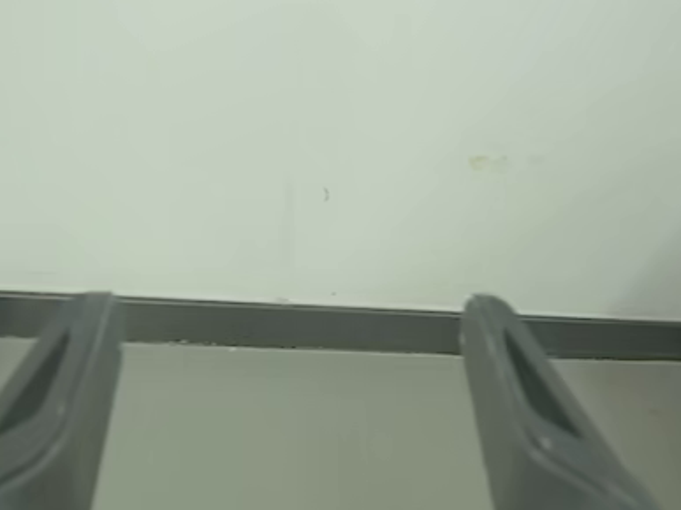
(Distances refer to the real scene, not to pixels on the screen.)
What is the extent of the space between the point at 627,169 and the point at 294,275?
0.942 ft

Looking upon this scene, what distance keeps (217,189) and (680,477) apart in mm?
457

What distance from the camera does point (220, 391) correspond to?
727 mm

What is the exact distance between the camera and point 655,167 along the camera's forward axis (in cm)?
71.7

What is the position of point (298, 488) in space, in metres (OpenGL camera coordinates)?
(-0.033, -0.182, -0.660)

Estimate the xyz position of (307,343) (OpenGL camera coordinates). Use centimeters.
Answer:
(-3.1, -8.1, -77.8)

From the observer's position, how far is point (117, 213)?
682mm

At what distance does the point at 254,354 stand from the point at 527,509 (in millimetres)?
688

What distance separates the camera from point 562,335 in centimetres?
80.7

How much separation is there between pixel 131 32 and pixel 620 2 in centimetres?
34.9

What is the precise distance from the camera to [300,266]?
0.734 m

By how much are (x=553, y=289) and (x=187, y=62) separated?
383mm

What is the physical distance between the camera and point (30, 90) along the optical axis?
2.013 feet

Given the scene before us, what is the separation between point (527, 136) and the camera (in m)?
0.685

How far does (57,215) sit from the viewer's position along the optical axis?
0.677m

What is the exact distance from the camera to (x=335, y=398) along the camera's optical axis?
2.438 feet

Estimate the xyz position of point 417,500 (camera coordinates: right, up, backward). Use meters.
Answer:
(0.061, -0.193, -0.669)
